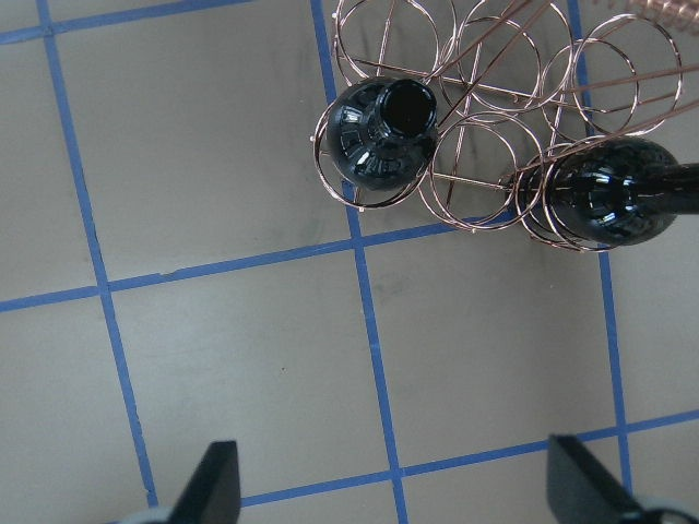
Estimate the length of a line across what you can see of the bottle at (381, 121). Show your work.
Real size ≈ 6.8 cm
Edges: (381, 76), (381, 189)
Apparent size = 189 - 76 = 113 px
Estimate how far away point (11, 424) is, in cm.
49.1
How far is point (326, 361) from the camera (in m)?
0.498
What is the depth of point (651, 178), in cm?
28.8
